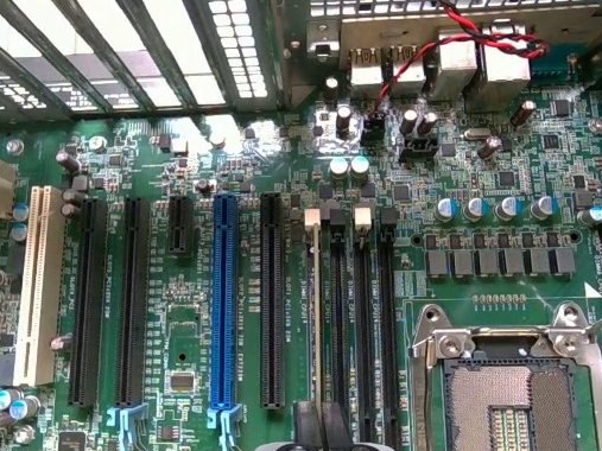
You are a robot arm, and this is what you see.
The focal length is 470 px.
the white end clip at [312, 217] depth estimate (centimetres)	19.0
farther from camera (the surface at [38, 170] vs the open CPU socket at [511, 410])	surface at [38, 170]
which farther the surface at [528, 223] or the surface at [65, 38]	surface at [528, 223]
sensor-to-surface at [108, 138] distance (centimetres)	22.3
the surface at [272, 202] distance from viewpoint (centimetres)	20.5
